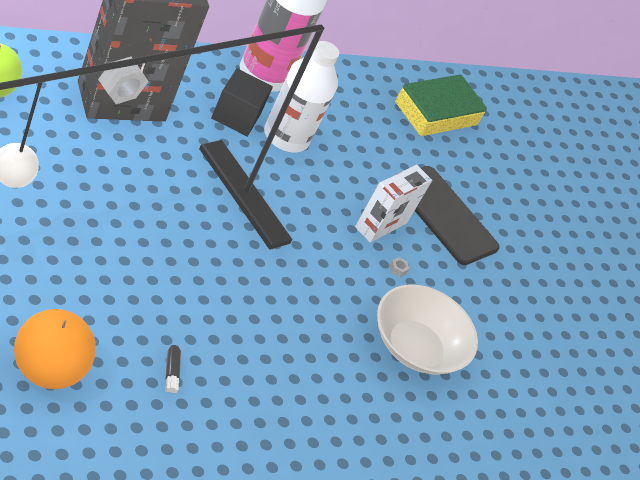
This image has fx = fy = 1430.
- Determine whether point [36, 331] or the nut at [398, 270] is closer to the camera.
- point [36, 331]
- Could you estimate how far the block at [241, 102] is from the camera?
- 1.70 meters
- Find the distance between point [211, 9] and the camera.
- 2.22 meters
